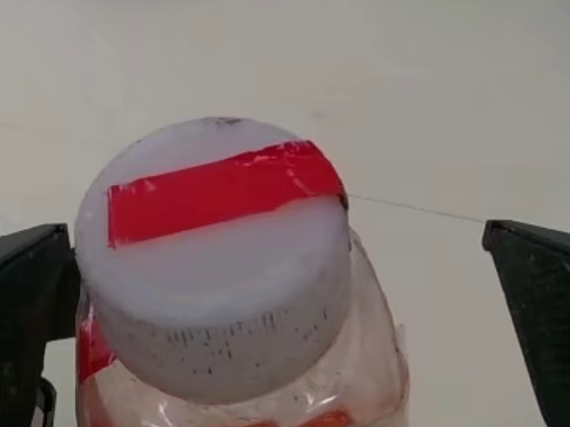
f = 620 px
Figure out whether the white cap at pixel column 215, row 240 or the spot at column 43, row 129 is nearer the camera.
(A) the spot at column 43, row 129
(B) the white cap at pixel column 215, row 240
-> (B)
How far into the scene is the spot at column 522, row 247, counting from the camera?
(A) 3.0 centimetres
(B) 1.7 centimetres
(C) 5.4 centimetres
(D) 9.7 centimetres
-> (D)
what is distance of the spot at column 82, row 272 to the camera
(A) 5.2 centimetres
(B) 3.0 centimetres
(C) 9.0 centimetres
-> (C)
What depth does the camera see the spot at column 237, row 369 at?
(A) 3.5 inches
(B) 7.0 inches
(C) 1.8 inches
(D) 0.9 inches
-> (A)
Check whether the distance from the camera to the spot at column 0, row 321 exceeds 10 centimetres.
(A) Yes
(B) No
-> (B)
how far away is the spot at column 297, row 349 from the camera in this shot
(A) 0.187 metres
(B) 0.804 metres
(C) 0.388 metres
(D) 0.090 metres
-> (D)
